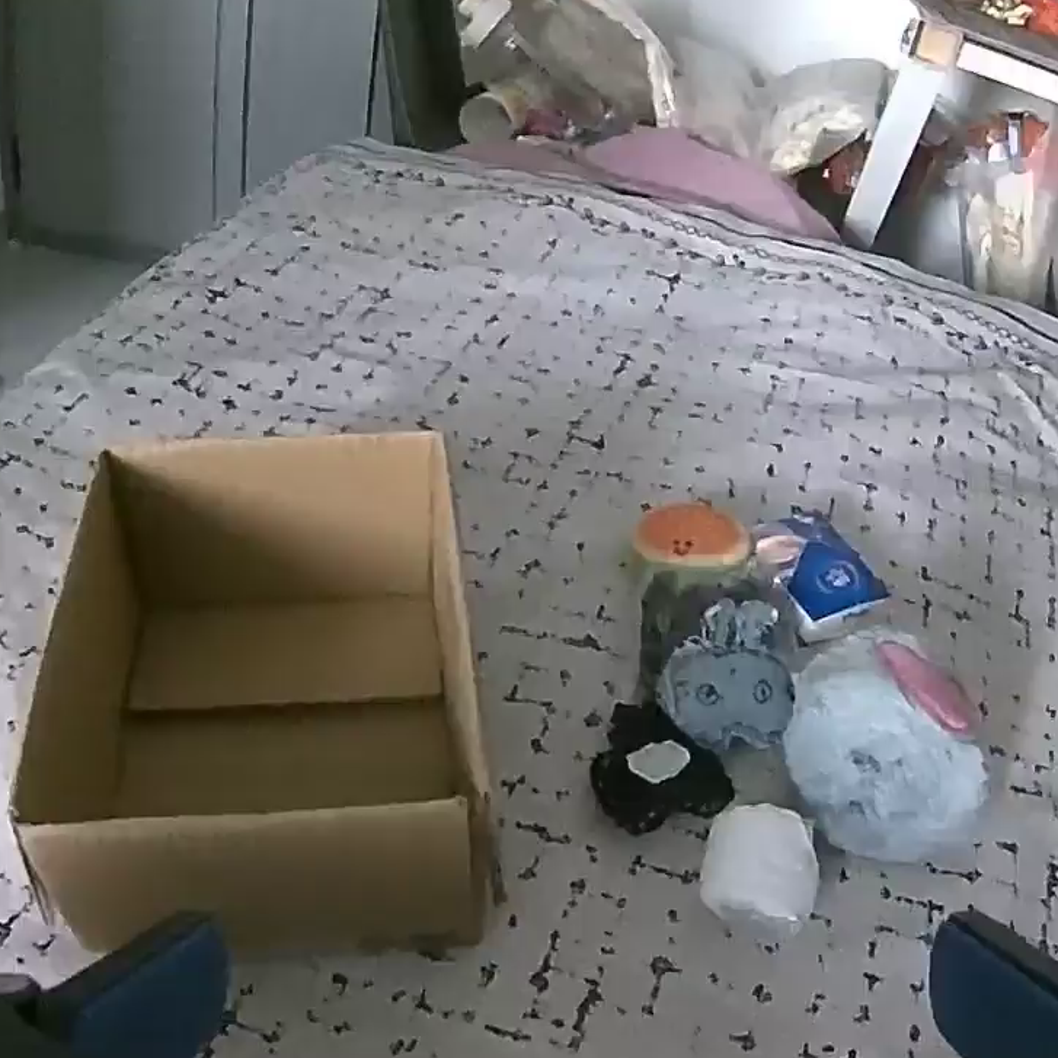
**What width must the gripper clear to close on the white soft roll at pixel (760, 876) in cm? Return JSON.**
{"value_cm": 4.5}

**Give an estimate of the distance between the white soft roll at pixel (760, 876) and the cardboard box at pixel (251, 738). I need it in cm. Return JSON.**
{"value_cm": 21.9}

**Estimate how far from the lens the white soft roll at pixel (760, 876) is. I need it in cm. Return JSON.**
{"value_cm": 39.7}

